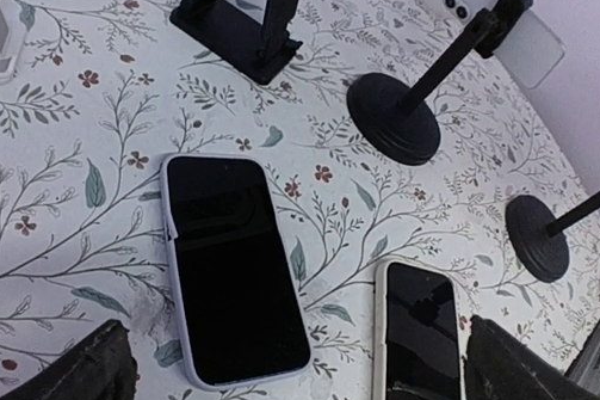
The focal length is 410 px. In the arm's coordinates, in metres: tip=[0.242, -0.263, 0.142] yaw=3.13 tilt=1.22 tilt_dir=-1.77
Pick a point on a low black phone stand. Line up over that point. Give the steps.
Low black phone stand: at (258, 50)
Spot straight below the gripper: (184, 388)
Error right in the image ≈ 0.016 m
Error up in the image ≈ 0.274 m
Image right, in the arm's axes = (cos(yaw), sin(yaw)) = (cos(3.13), sin(3.13)) = (-1.000, 0.012)
Image up, in the arm's axes = (-sin(yaw), cos(yaw)) = (-0.012, -1.000)
Move = error right · image right + error up · image up = 0.016 · (-1.000, 0.012) + 0.274 · (-0.012, -1.000) = (-0.019, -0.274) m
New position = tip + move = (0.242, -0.263) + (-0.019, -0.274) = (0.223, -0.537) m
Length of the move = √((-0.019)² + (-0.274)²) = 0.275 m
Lined up before the move (within 0.02 m)? 0.275 ≥ 0.02, so no
